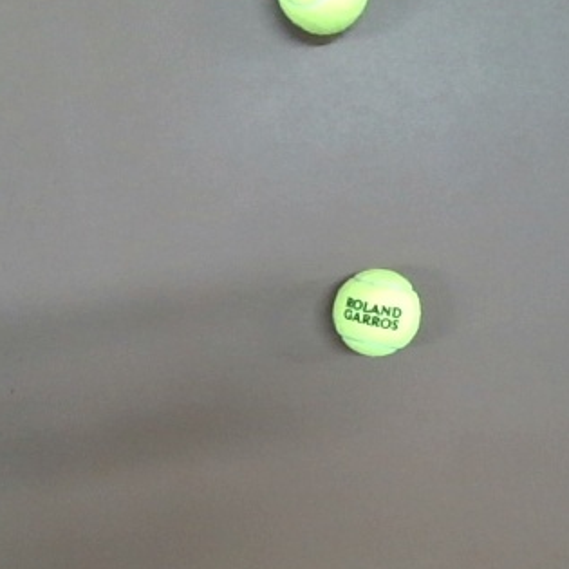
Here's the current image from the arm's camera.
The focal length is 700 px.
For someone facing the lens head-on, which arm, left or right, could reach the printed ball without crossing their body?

left

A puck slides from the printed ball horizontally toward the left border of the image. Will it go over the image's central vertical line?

yes

